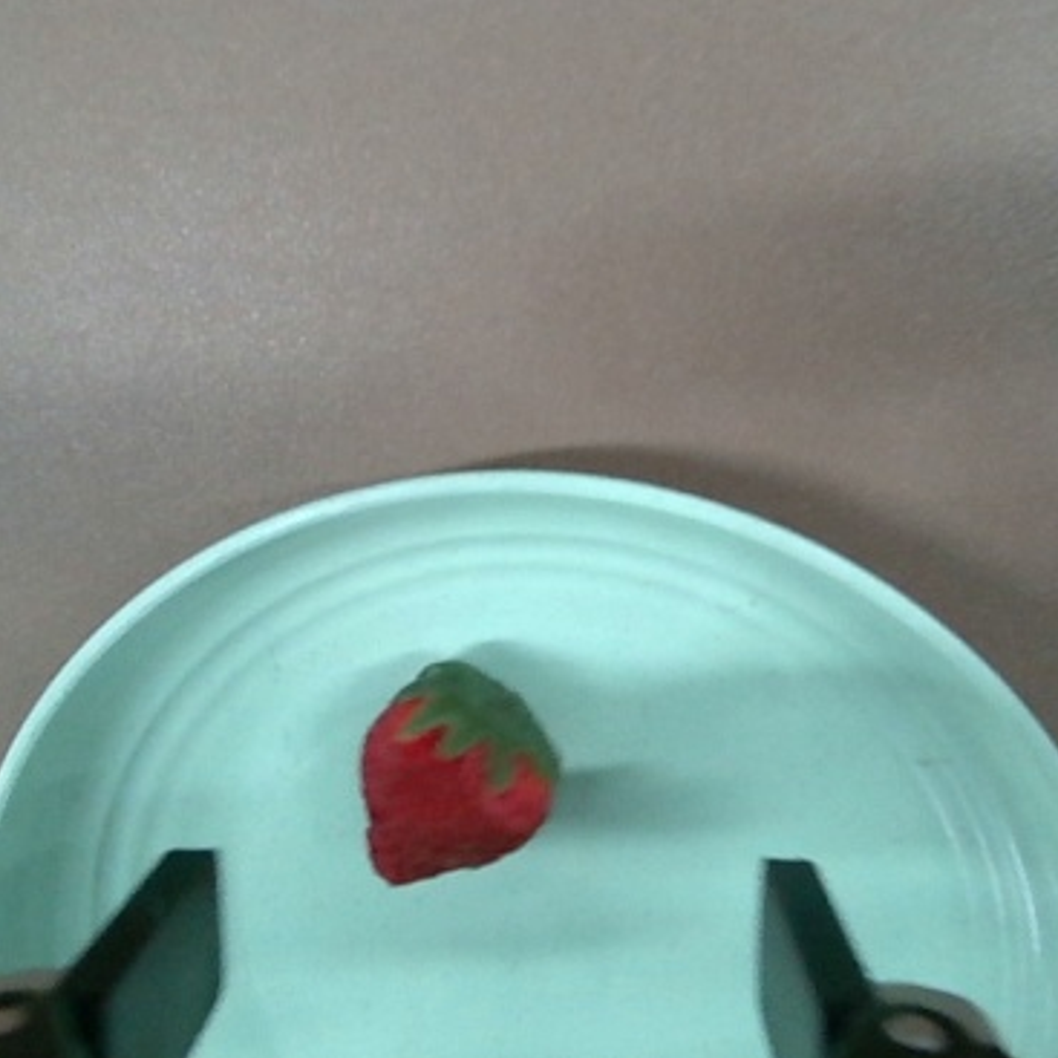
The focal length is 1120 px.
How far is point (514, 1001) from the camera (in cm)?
20.6
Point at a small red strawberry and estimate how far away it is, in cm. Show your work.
Location: (456, 762)
Edges: (430, 668), (478, 867)
Apparent size = √((478 − 430)² + (867 − 668)²) = 205 px
True size ≈ 3.3 cm
Depth = focal length × true size / apparent size = 1120 × 3.3 / 205 = 18.0 cm
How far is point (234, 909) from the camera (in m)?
0.21
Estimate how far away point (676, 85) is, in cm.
17.5
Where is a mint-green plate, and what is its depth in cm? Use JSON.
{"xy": [540, 1019], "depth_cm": 20.6}
